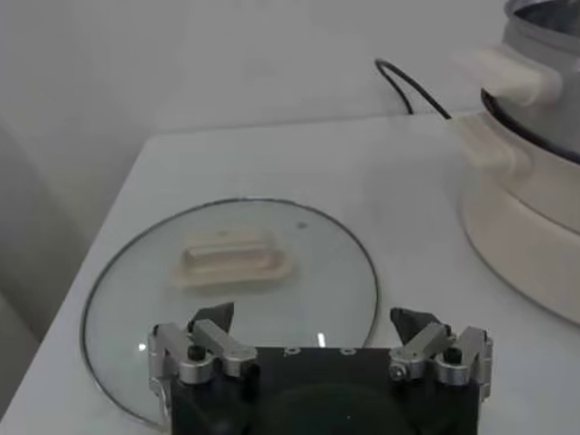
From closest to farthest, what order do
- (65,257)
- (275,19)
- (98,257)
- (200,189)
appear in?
1. (98,257)
2. (200,189)
3. (275,19)
4. (65,257)

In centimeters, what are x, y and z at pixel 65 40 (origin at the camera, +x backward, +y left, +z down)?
(-56.4, 32.7, -25.7)

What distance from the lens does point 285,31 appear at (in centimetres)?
58.4

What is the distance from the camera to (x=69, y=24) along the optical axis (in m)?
0.55

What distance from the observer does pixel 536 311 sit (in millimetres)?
351

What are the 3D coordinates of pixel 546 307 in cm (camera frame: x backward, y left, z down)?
(-34.5, -23.1, 8.1)

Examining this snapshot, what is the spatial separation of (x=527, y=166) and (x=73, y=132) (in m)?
0.65

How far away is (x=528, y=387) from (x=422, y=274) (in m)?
0.13

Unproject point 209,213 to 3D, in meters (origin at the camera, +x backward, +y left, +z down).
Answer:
(-0.474, 0.098, -0.005)

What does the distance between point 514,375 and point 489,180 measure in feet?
0.56

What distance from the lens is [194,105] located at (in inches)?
25.13

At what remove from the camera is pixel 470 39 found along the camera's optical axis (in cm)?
61.6

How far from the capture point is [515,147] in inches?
12.28

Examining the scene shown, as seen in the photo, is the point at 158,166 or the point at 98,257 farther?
the point at 158,166

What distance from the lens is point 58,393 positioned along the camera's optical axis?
1.032 feet

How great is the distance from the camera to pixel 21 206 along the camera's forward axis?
71.4cm

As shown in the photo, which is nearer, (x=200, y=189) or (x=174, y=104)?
(x=200, y=189)

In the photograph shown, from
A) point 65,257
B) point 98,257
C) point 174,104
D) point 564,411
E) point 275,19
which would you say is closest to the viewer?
point 564,411

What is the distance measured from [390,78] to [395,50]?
4.3 centimetres

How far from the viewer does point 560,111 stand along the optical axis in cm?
27.3

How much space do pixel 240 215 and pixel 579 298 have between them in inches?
13.49

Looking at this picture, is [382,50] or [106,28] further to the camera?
[382,50]

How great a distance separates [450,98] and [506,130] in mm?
396
